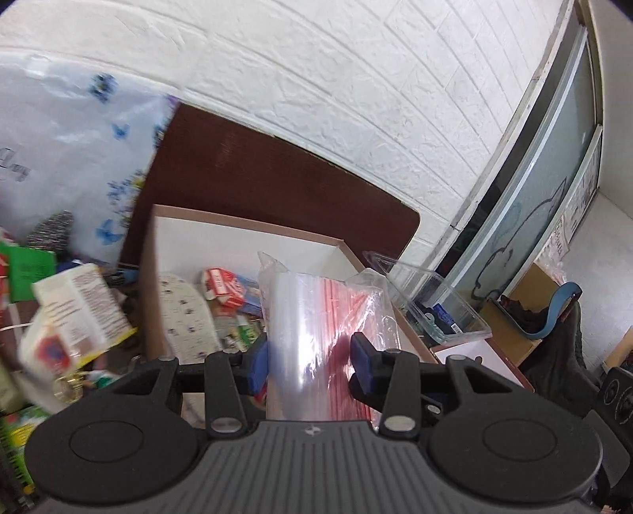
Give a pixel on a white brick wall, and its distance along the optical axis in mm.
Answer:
(356, 79), 361 mm

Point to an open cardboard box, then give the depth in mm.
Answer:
(245, 225), 372 mm

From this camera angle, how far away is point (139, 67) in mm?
229

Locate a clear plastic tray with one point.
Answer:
[431, 301]

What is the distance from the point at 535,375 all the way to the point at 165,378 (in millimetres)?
1867

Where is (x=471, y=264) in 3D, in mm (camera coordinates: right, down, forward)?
(531, -11, 876)

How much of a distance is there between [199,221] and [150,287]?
117 mm

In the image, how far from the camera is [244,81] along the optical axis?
11.88 inches

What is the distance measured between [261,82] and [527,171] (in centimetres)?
81.5

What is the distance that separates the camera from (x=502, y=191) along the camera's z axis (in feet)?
2.392

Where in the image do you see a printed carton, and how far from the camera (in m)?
[79,308], 0.187 m

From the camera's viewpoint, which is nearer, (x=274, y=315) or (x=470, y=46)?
(x=274, y=315)

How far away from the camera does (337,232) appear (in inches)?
18.63

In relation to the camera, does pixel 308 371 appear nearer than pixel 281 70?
Yes

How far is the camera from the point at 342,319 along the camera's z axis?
0.479 ft

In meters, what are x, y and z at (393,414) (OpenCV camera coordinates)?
(0.020, 0.036, 0.063)

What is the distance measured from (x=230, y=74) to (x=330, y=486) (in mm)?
380

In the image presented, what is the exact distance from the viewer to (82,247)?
28.6 centimetres

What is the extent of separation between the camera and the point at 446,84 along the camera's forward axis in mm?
427

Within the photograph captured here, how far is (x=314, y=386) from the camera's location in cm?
12.5

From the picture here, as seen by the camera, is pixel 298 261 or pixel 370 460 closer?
pixel 370 460
